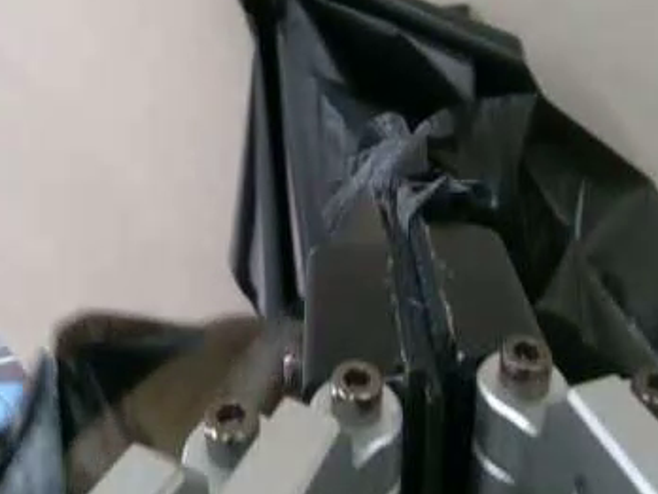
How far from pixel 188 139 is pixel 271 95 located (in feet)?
0.451

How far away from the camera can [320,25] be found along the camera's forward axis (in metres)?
0.386

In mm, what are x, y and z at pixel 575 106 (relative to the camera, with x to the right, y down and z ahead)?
(158, -67, 391)

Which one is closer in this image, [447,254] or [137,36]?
[447,254]

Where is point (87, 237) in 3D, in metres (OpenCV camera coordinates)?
(-0.248, -0.008, 0.627)

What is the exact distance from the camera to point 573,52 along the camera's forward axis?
377 mm

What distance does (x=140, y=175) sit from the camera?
56.2 centimetres

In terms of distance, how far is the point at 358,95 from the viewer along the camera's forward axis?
1.240 ft

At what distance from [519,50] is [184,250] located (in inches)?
14.07

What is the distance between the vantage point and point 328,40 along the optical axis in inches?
15.15

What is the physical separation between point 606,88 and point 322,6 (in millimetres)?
181

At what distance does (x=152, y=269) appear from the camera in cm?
61.2

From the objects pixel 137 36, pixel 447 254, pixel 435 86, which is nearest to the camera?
pixel 447 254

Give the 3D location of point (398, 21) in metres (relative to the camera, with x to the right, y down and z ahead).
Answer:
(0.041, -0.100, 0.361)

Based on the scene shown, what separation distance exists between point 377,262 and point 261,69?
12.06 inches

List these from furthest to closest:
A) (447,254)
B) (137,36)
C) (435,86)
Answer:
1. (137,36)
2. (435,86)
3. (447,254)

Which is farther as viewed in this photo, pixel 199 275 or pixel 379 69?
pixel 199 275

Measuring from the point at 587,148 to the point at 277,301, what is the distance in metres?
0.203

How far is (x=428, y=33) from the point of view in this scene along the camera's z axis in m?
0.350

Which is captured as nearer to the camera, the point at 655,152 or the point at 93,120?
the point at 655,152

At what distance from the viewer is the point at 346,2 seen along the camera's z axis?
14.93 inches

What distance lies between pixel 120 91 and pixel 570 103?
36.5 cm

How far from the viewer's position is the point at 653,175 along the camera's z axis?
0.390 meters
